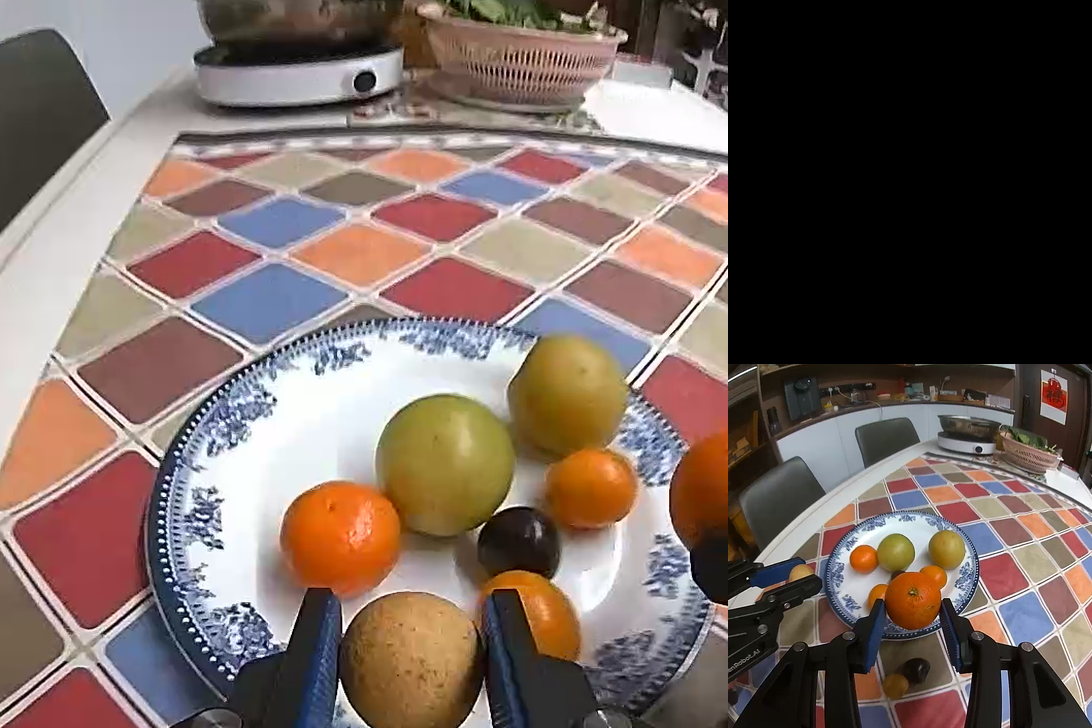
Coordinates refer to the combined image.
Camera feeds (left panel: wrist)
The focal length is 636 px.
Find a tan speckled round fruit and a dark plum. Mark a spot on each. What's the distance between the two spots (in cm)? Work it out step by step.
Tan speckled round fruit: pixel (410, 665), depth ~ 10.2 cm
Dark plum: pixel (519, 541), depth ~ 20.7 cm
Offset in the image plane ~ 3.6 cm
Depth offset = 20.7 - 10.2 = 10.5 cm
Total distance = sqrt(offset in the image plane**2 + depth offset**2) = sqrt(3.6**2 + 10.5**2) = 11.1 cm
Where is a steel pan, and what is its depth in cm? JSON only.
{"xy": [306, 35], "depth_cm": 56.1}
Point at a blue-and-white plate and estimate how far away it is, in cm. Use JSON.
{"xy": [212, 511], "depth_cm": 22.8}
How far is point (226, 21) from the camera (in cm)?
56.1
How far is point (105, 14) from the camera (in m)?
1.32
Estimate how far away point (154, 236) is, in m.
0.40
